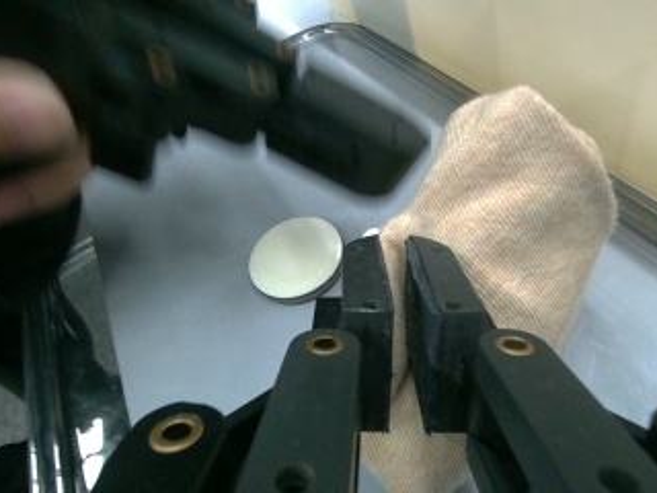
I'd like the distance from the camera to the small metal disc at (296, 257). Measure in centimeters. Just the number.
16.1
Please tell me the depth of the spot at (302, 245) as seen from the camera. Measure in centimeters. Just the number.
16.4
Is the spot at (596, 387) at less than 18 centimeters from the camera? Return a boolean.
True
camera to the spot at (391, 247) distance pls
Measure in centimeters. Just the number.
9.7
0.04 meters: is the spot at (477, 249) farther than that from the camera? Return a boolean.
True
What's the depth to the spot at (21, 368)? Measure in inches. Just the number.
14.2
